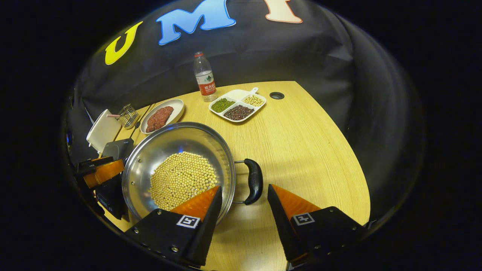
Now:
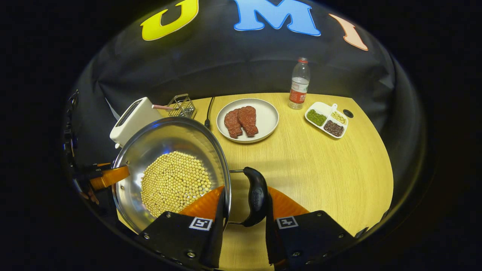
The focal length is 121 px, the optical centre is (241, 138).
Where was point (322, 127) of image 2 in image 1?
[222, 113]
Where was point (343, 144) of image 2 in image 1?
[248, 128]
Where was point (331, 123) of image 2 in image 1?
[240, 107]
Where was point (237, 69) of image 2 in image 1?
[165, 77]
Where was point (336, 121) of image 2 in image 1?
[247, 104]
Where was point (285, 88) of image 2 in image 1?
hidden
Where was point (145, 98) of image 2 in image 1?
[106, 110]
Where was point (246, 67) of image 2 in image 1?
[171, 73]
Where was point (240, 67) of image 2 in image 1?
[167, 74]
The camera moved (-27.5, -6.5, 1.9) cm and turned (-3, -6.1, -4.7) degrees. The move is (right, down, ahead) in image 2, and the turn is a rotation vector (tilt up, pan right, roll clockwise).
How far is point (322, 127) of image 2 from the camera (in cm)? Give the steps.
In image 1: (222, 113)
Lens distortion: too large to triangulate
Estimated depth ≈ 32.6 cm
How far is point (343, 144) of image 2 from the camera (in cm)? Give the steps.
In image 1: (248, 128)
Lens distortion: too large to triangulate
Estimated depth ≈ 28.7 cm
